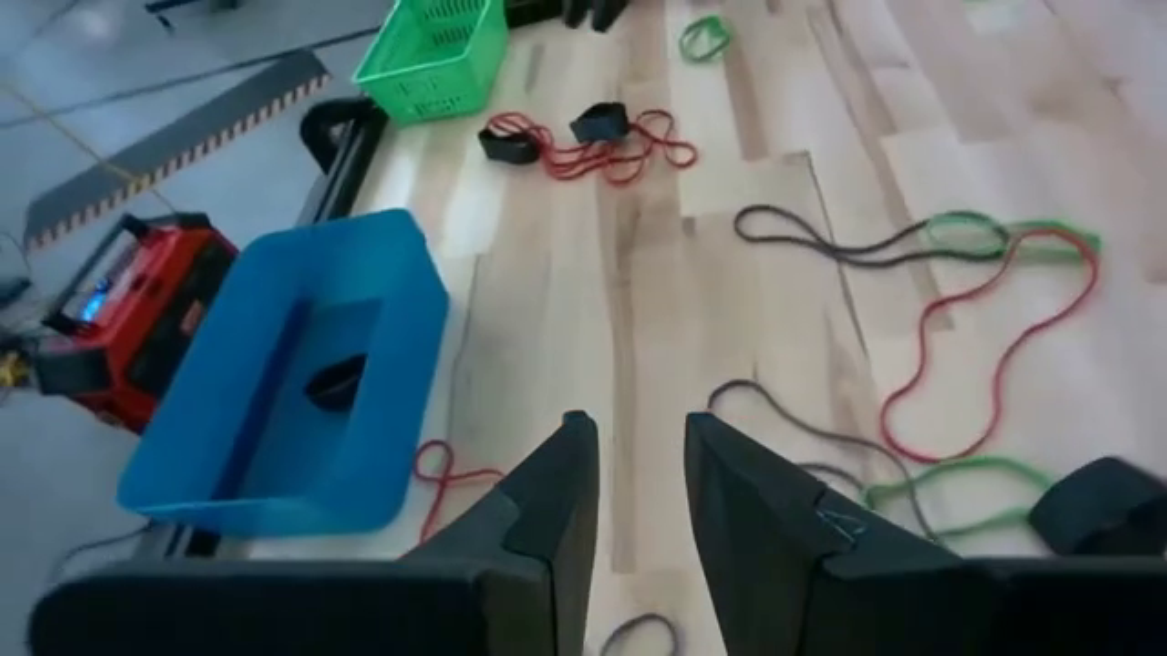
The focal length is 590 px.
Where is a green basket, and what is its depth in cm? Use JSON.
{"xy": [427, 71], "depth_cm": 49.2}
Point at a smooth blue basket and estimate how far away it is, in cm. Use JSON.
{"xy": [258, 465], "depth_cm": 35.3}
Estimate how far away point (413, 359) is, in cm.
33.7
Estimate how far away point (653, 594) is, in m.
0.256
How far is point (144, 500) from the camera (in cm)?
29.1
